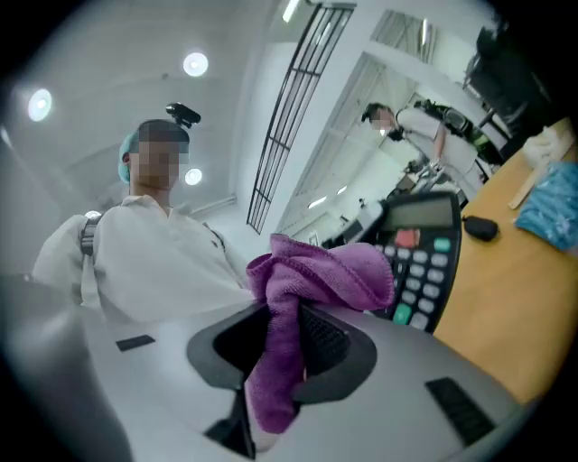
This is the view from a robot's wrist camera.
If you stretched a string from the purple microfibre cloth at (x=307, y=272) straight to the point at (x=305, y=135), how long would it be, in m? Just the number.
Answer:
2.63
From where the camera stands, is the purple microfibre cloth at (x=307, y=272) or the point at (x=279, y=185) closer?
Answer:
purple microfibre cloth at (x=307, y=272)
what depth is the point at (x=313, y=264) at
(in m) Just the number.
Answer:
0.10
From this vantage point, how far off is the point at (x=300, y=165), in m? Just the number.
Answer:
2.41
